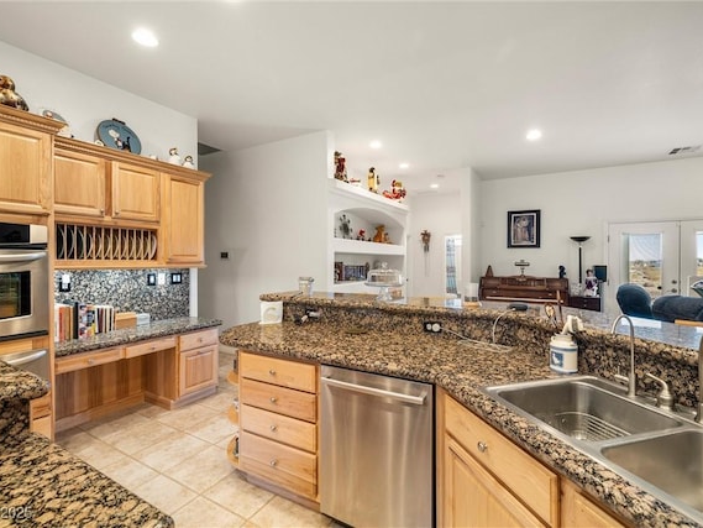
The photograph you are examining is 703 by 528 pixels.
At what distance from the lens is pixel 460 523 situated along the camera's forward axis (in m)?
1.31

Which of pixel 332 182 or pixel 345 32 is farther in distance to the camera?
pixel 332 182

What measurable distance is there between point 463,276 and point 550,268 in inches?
65.8

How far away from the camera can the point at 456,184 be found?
675cm

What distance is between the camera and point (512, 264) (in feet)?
21.1

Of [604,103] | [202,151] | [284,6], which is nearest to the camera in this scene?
[284,6]

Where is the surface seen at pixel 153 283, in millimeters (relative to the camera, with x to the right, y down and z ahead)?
(-1971, 198, 3491)

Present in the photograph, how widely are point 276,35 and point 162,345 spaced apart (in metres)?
2.64

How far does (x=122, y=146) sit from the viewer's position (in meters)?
3.11

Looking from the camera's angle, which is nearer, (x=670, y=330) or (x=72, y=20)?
(x=670, y=330)

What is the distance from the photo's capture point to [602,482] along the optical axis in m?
0.75

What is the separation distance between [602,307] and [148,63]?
678 cm

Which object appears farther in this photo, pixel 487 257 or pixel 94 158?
pixel 487 257

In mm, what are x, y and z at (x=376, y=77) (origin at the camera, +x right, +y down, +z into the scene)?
(216, -1589, 2929)

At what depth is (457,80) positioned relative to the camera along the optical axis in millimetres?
2976

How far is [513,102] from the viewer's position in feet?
10.9

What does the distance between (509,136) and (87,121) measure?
4428 millimetres

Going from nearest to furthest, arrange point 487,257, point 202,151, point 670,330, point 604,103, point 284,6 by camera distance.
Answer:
point 670,330, point 284,6, point 604,103, point 202,151, point 487,257

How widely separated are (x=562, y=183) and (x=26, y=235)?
6994 mm

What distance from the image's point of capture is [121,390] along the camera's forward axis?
129 inches

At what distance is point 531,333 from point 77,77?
3916 millimetres

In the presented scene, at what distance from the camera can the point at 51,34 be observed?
244 cm

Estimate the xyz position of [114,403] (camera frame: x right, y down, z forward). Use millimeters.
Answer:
(-2160, 1275, 3194)
